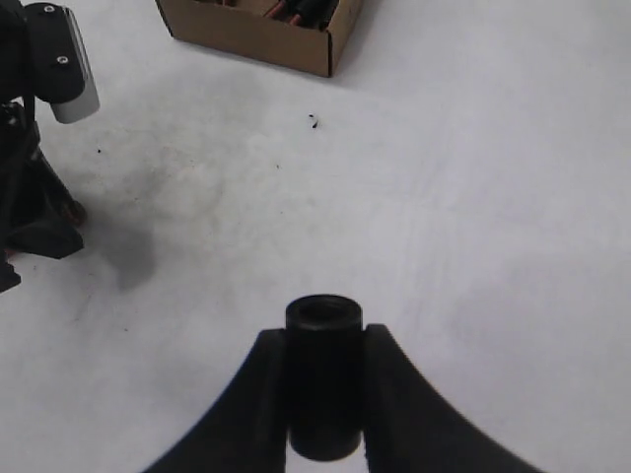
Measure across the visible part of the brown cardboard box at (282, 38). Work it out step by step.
True size ≈ 14.6 cm
Opposite edges: (175, 38), (347, 38)
Apparent size = 347 − 175 = 172 px
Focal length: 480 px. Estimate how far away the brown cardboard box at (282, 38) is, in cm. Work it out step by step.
Distance from the camera = focal length × true size ÷ apparent size = 480 × 14.6 ÷ 172 = 40.7 cm
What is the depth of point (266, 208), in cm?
35.1
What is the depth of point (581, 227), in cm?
33.5
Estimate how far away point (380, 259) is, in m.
0.333
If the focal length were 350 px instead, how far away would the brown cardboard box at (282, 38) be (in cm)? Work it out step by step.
Distance from the camera = focal length × true size ÷ apparent size = 350 × 14.6 ÷ 172 = 29.7 cm
